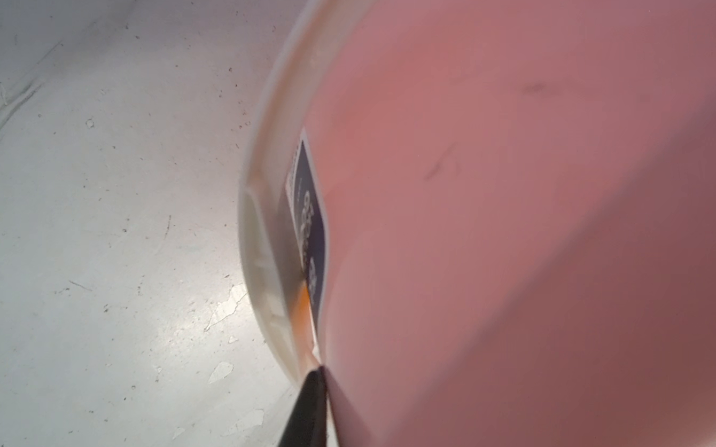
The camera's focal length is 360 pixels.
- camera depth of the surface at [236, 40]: 21.3 centimetres
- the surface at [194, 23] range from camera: 20.2 centimetres
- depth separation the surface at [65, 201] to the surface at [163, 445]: 6.0 centimetres
